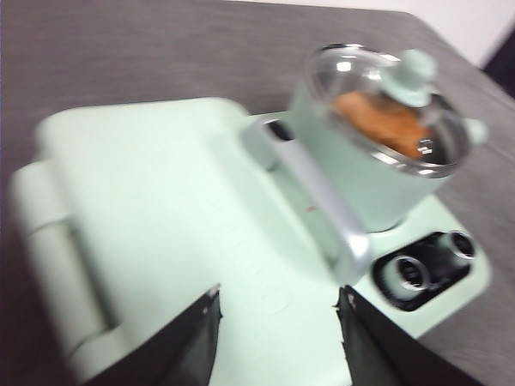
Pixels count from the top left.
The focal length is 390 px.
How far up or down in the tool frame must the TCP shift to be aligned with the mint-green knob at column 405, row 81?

up 5.5 cm

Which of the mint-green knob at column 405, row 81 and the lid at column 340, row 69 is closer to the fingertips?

the mint-green knob

